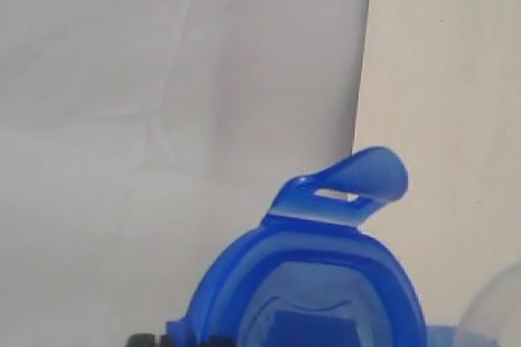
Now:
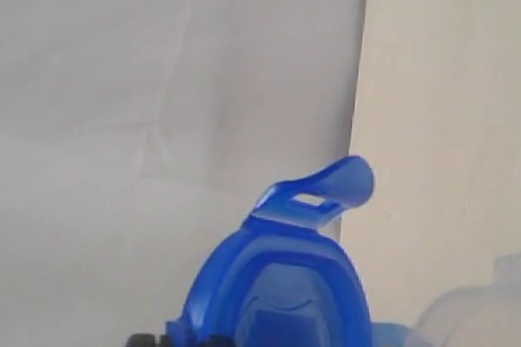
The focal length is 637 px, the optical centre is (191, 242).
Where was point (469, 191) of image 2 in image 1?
[485, 182]
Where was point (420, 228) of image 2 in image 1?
[431, 221]
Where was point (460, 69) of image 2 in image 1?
[473, 57]
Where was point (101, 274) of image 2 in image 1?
[101, 271]
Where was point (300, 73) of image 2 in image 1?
[304, 64]
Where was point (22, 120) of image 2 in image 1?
[18, 110]
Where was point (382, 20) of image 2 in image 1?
[388, 10]
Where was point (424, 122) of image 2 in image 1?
[434, 113]
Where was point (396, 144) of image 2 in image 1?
[405, 136]
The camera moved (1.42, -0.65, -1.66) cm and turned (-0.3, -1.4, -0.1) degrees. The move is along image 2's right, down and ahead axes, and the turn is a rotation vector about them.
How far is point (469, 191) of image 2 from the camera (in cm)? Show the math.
In image 1: (485, 182)
Lens distortion: small
Corrected for the turn = (485, 182) rotated by (0.3, 1.4, 0.1) degrees = (504, 178)
Shift in x = 504 − 469 = 35 px
Pixels from centre = 504 − 191 = 313 px
Depth = (focal length × move right − pixels from centre × move ahead) ÷ shift = (637 × 1.42 − 313 × (-1.66)) ÷ 35 = (904.54 − (-519.58)) ÷ 35 = 1424.12 ÷ 35 = 40.7 cm
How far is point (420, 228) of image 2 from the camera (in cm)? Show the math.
In image 1: (431, 221)
Lens distortion: small
Corrected for the turn = (431, 221) rotated by (0.3, 1.4, 0.1) degrees = (449, 218)
Shift in x = 449 − 420 = 29 px
Pixels from centre = 449 − 191 = 258 px
Depth = (focal length × move right − pixels from centre × move ahead) ÷ shift = (637 × 1.42 − 258 × (-1.66)) ÷ 29 = (904.54 − (-428.28)) ÷ 29 = 1332.82 ÷ 29 = 46.0 cm
